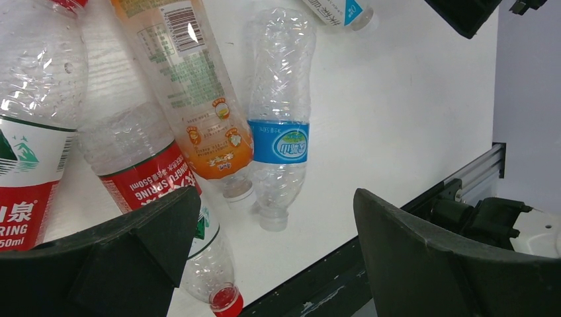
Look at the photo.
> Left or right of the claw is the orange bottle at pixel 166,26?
left
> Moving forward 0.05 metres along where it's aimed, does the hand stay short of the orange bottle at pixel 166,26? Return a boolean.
True
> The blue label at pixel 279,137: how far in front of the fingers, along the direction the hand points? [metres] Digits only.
0.110
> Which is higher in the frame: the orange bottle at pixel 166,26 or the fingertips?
The orange bottle at pixel 166,26
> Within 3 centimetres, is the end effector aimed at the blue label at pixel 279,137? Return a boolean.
False
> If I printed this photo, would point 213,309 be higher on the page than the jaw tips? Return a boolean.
False
